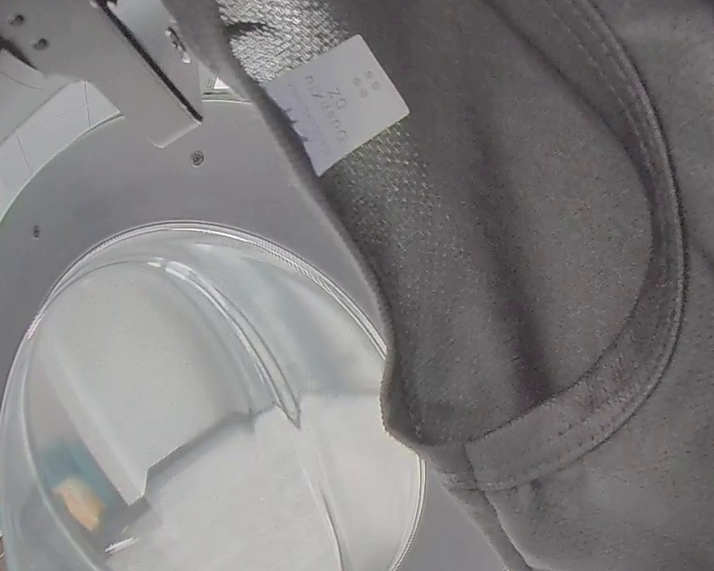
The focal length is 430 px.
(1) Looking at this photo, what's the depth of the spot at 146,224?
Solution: 0.269 m
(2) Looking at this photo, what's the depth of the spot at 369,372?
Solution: 0.244 m
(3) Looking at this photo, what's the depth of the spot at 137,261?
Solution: 0.274 m
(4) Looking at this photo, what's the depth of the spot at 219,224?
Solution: 0.260 m
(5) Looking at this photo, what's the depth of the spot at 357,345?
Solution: 0.245 m
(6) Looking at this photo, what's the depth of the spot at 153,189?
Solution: 0.266 m
